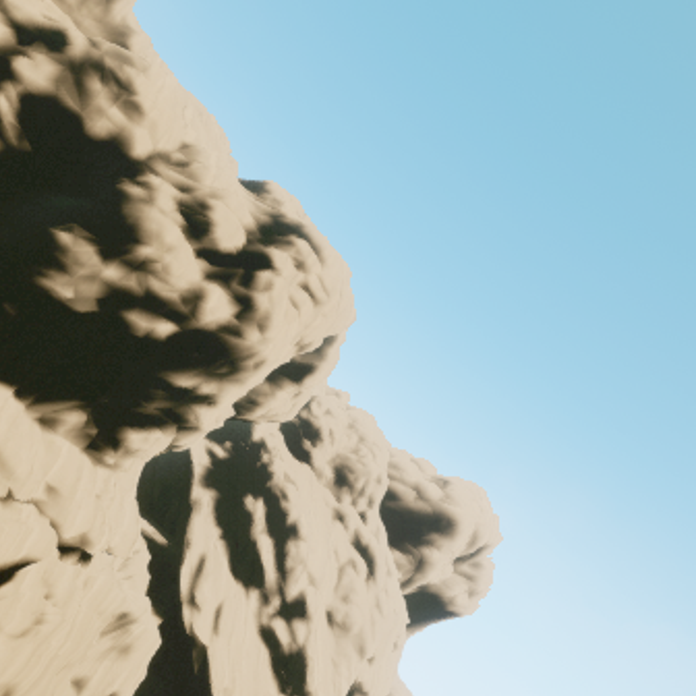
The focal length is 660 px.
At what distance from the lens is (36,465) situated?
25.3 metres

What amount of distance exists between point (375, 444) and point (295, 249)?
35.7m

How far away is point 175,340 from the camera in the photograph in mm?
28989

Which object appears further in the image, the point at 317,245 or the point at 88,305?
the point at 317,245

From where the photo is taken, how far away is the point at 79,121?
104 feet

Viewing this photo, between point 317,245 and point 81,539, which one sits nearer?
point 81,539

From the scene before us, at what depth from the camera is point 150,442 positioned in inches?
1170

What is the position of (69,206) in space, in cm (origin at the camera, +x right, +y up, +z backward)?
(-1218, 606, -2844)

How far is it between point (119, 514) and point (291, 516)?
75.1ft

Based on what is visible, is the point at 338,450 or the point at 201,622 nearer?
the point at 201,622

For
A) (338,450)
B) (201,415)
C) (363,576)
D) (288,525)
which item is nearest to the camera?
(201,415)

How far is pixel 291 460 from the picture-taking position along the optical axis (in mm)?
56032

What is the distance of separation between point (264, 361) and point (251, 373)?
884 millimetres

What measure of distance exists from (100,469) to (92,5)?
83.1 ft

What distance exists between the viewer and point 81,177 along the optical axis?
32110 millimetres

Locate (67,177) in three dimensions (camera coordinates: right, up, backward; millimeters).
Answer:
(-13685, 8142, -31868)

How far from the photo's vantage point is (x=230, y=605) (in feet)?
138

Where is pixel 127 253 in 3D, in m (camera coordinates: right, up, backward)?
(-9.54, 3.94, -28.11)

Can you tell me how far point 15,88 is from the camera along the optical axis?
30496mm

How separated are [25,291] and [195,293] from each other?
722 cm

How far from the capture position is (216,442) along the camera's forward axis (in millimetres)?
53751

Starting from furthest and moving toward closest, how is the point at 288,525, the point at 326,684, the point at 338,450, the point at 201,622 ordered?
the point at 338,450
the point at 288,525
the point at 326,684
the point at 201,622

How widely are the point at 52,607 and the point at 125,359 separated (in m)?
10.7
